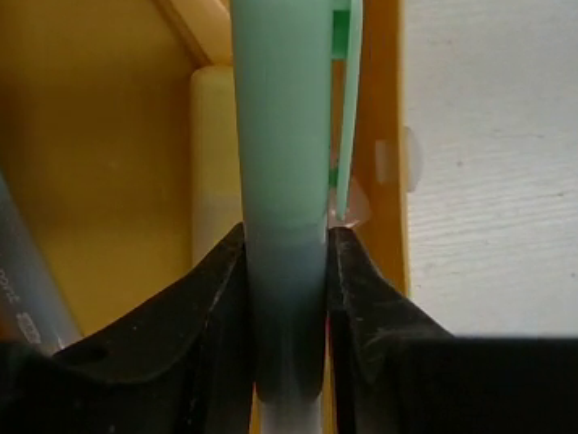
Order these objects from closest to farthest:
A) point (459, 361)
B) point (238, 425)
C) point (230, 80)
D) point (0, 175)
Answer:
point (459, 361)
point (238, 425)
point (230, 80)
point (0, 175)

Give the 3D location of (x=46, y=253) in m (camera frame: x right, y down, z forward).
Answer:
(-0.091, 0.013, 0.245)

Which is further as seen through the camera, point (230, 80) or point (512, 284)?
point (512, 284)

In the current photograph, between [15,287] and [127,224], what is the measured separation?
0.044m

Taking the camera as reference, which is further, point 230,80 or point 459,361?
point 230,80

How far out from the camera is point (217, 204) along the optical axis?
21.5 cm

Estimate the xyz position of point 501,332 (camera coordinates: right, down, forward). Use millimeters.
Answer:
(87, 47, 260)

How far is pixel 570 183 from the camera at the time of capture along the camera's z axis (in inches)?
9.56

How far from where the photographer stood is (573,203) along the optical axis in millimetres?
245

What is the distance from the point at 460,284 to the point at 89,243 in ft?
0.475

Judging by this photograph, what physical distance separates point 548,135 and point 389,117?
8.9 centimetres

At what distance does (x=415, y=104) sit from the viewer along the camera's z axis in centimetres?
23.4

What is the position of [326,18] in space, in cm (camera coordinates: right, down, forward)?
(0.5, -2.7, 8.5)

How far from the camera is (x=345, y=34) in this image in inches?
3.66

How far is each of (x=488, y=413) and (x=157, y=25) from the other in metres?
0.214

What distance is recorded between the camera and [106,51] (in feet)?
0.739

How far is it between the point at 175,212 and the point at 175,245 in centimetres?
1.3

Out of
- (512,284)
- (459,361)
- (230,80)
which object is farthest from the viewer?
(512,284)

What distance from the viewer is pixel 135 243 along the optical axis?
0.245 metres

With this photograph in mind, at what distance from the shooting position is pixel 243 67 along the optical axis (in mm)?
89

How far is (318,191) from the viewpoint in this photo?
103mm

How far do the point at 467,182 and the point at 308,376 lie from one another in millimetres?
142
